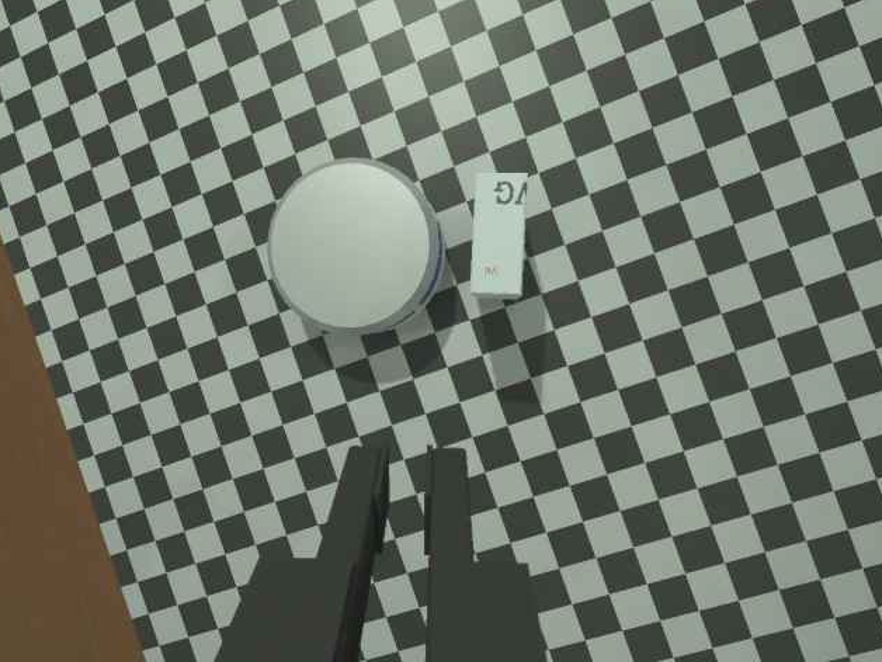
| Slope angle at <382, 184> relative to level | 0° |
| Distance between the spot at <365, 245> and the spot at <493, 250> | 7 cm |
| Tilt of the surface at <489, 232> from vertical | 90° |
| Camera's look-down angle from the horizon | 83° |
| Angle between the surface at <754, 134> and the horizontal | 0° |
